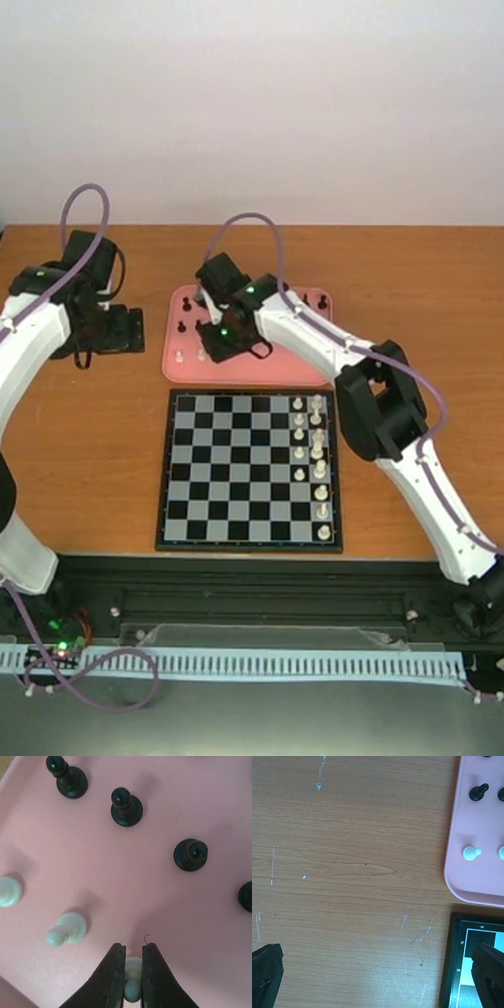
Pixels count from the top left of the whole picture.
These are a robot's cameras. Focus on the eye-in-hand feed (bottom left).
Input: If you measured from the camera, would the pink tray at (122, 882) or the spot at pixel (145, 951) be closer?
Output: Should be the spot at pixel (145, 951).
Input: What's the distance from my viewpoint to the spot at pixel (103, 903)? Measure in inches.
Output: Around 4.2 inches.
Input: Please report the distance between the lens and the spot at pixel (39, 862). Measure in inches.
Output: Approximately 4.4 inches.
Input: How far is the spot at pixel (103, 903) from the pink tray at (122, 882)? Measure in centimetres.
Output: About 1.5 centimetres apart.
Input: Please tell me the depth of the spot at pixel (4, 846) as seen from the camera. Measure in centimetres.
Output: Roughly 11.4 centimetres.
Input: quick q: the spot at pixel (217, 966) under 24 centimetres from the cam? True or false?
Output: true
